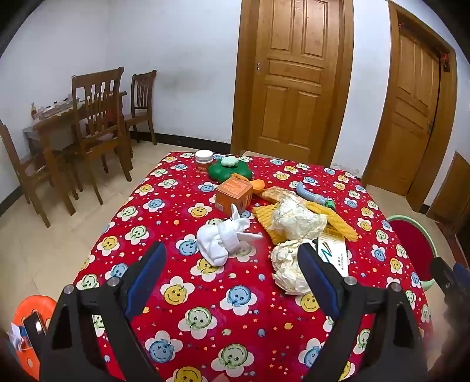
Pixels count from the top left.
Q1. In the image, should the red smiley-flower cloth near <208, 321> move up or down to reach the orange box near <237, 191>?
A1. Up

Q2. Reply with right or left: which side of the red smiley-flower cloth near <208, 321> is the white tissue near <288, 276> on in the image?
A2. Right

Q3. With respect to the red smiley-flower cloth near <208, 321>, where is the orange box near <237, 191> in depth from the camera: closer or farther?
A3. Farther

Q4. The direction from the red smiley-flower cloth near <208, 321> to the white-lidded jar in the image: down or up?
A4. Up

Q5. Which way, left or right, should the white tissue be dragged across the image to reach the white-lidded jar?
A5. Left

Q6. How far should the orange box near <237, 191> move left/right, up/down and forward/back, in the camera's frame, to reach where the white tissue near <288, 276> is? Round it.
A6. Right 5 centimeters, down 9 centimeters, back 11 centimeters

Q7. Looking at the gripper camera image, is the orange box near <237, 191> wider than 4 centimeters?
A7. Yes

